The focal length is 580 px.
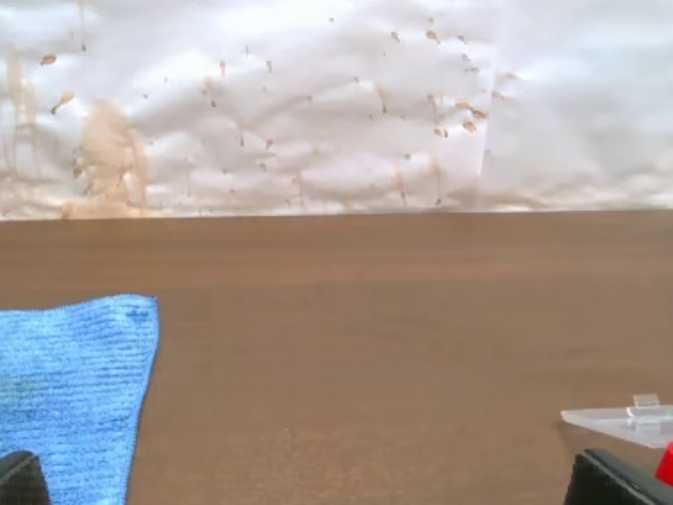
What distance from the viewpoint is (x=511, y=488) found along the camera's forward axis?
0.315 meters

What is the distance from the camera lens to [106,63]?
538 millimetres

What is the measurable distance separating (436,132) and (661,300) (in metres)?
0.262

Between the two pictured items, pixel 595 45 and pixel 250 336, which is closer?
pixel 250 336

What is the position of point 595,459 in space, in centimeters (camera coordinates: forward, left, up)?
(8.8, -3.9, -3.1)

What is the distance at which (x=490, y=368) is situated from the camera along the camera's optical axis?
0.407 meters

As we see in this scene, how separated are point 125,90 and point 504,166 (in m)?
0.402

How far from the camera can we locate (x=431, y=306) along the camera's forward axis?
0.476m

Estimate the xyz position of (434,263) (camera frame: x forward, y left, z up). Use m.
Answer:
(0.542, -0.089, -0.010)

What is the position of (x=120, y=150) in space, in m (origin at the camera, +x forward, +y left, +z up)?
(0.572, 0.218, 0.103)

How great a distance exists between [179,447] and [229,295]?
167mm

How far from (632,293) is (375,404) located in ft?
0.918

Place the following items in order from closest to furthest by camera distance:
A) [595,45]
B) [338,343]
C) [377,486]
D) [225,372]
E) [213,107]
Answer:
[377,486]
[225,372]
[338,343]
[213,107]
[595,45]

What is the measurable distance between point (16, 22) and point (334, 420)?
0.456 meters

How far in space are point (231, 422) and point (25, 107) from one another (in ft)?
1.287

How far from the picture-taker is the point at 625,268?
0.556m

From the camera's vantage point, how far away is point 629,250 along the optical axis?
58.8 centimetres

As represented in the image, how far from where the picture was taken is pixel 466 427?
35.4 cm

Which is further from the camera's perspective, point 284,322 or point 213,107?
point 213,107

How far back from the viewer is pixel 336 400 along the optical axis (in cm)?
36.6

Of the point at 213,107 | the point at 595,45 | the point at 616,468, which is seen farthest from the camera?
the point at 595,45

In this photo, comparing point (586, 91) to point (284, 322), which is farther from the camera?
point (586, 91)

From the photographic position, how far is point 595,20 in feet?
1.973
